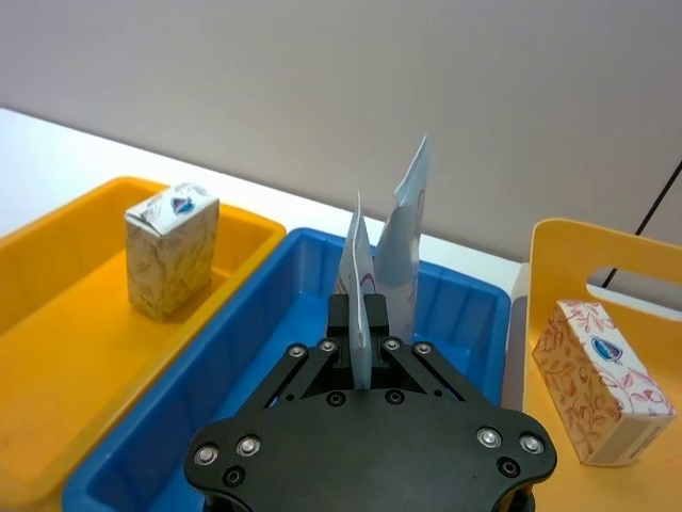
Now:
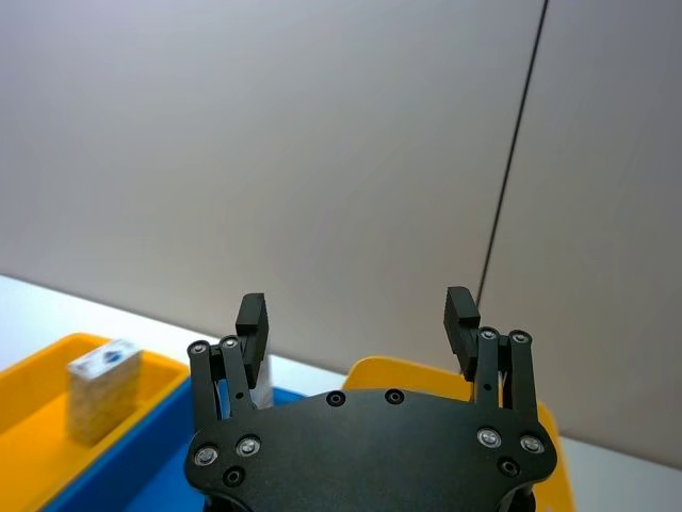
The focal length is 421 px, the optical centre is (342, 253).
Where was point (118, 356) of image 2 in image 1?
[190, 206]
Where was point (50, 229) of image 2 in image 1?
[68, 45]
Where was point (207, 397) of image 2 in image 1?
on the gripper
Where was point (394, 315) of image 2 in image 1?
[550, 167]
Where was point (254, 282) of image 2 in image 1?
[348, 118]
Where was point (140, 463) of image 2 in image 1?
[236, 351]
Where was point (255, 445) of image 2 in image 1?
on the gripper
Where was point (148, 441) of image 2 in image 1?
[245, 322]
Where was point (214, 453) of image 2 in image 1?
on the gripper
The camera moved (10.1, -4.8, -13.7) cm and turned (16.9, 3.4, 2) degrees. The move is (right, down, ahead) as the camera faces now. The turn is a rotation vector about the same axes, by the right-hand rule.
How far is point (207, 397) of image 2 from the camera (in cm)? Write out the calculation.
In image 1: it moves with the camera, so can't triangulate
Depth ≈ 13.4 cm
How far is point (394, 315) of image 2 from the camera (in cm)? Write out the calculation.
In image 1: (550, 167)
Lens distortion: small
Without the rotation = (550, 167) rotated by (-16.9, -3.4, -2) degrees = (515, 287)
Parallax in x = 515 - 394 = 121 px
Pixels from centre = 515 - 342 = 173 px
Depth = (focal length * move right - pixels from centre * move ahead) / parallax = (421 * 10.1 - 173 * (-13.7)) / 121 = (4252.1 - (-2370.1)) / 121 = 6622.2 / 121 = 54.7 cm
